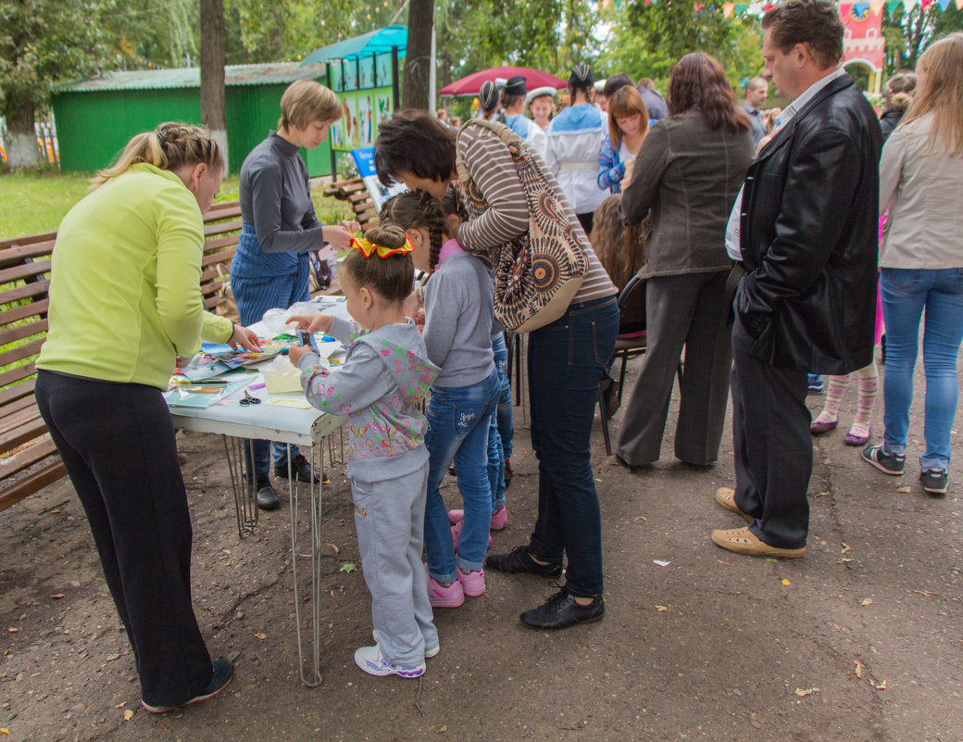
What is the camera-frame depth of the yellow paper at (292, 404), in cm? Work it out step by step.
Edge pixels: (266, 401), (311, 404)
Real size across the view ~ 13.9 cm
Size in pixels = sqrt((311 - 266)**2 + (404 - 401)**2) = 45 px
Focal length ~ 740 px
Distance from the camera = focal length * real size / size in pixels = 740 * 13.9 / 45 = 228.6 cm
